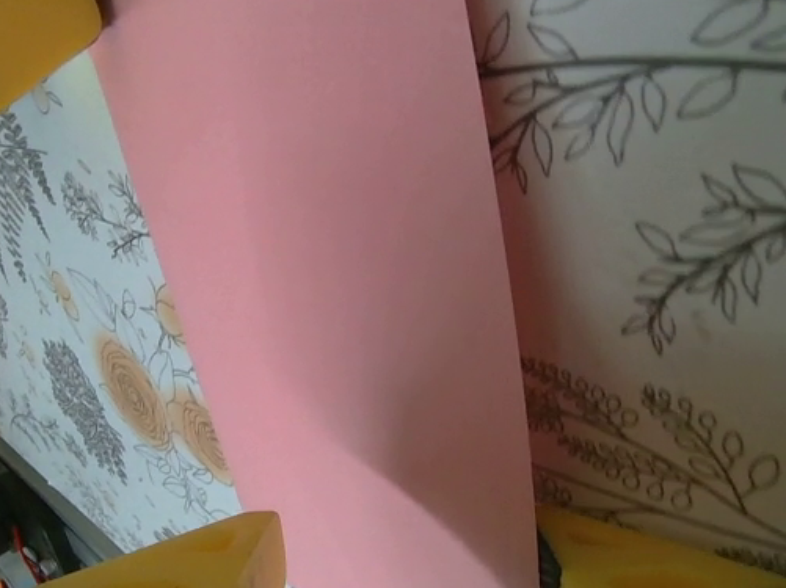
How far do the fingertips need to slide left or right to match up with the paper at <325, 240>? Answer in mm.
left by 12 mm
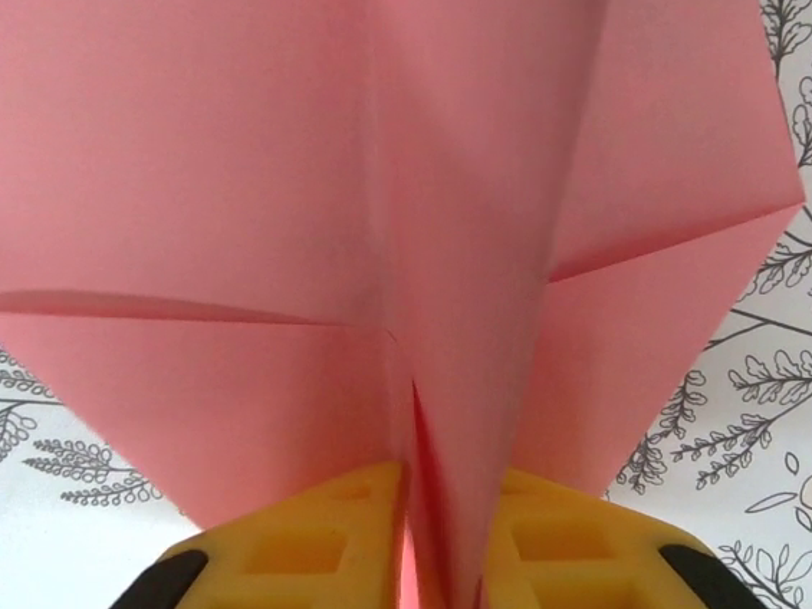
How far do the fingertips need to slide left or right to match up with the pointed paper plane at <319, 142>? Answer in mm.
left by 15 mm
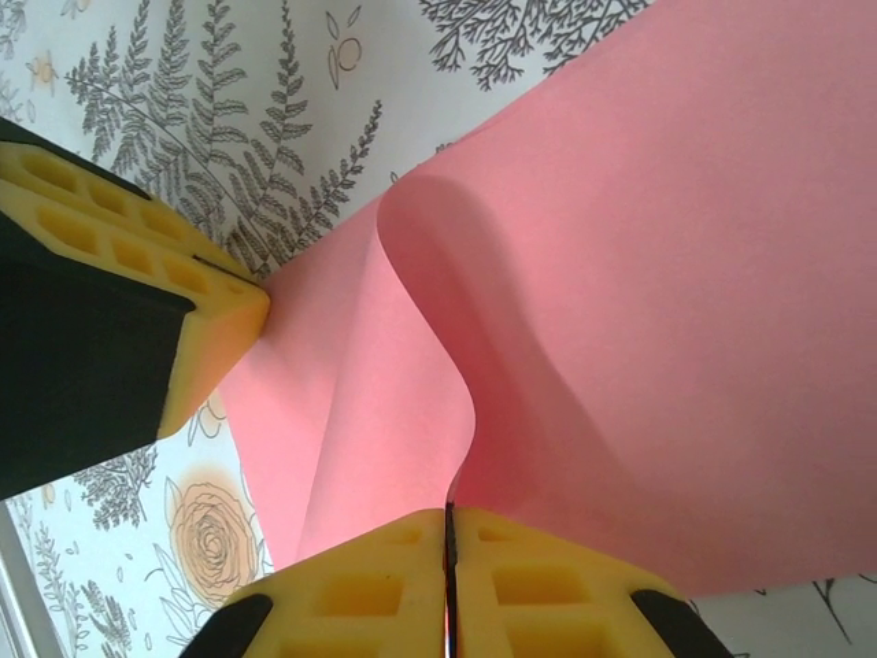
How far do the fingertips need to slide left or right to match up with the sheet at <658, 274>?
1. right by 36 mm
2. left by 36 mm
1
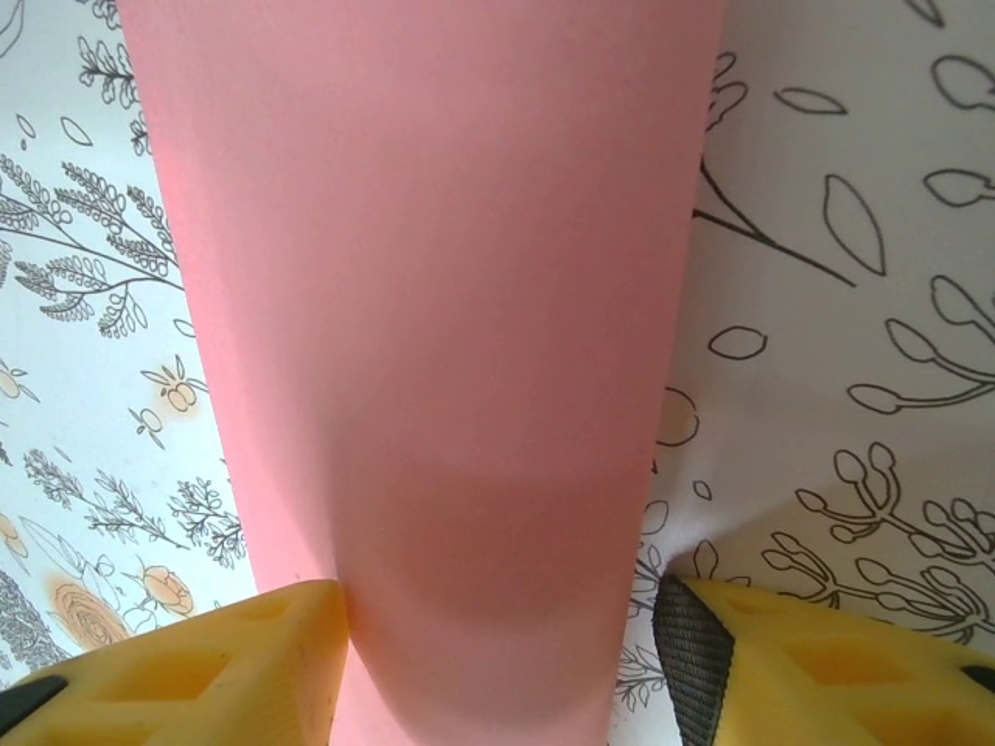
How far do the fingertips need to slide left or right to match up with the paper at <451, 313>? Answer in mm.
left by 7 mm
